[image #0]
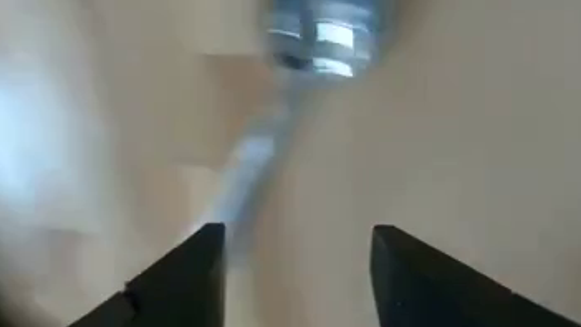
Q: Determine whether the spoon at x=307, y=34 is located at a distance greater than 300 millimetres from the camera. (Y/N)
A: N
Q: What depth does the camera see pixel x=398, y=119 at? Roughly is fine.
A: approx. 193 millimetres
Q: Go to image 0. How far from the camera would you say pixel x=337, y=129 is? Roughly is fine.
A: approx. 200 millimetres
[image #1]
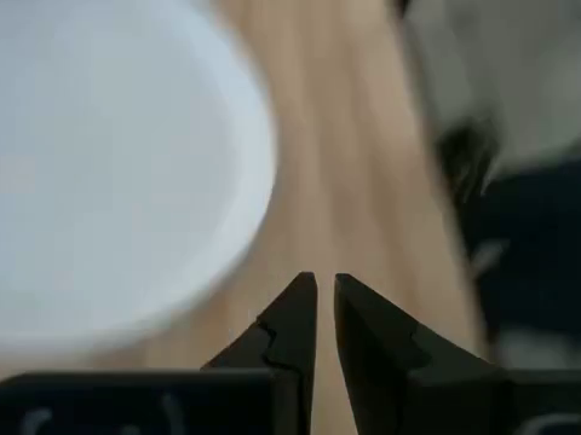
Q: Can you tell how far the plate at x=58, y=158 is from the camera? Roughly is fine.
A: approx. 224 millimetres
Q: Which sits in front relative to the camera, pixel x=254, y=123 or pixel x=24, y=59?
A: pixel x=24, y=59
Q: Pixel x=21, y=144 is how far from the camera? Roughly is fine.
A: approx. 217 millimetres
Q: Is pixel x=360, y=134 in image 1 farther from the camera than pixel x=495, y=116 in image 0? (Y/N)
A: Y
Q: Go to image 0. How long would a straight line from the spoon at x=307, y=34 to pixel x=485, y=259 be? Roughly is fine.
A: approx. 114 millimetres
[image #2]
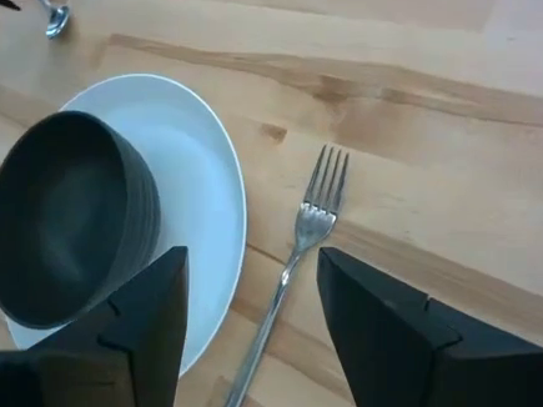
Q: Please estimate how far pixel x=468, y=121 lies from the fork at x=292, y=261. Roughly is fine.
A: approx. 135 millimetres
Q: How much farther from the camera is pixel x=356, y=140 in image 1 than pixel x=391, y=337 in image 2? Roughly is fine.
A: 280 millimetres
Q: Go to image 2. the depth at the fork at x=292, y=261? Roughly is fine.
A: approx. 275 millimetres
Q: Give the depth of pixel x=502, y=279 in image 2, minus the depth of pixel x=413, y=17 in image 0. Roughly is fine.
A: 57 millimetres
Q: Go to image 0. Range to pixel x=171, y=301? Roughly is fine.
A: approx. 71 millimetres
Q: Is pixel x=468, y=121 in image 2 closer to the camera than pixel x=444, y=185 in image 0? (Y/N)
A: N
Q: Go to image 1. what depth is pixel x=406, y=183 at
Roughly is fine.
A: approx. 370 millimetres
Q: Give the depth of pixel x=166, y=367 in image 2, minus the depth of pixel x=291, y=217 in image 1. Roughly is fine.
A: -215 millimetres
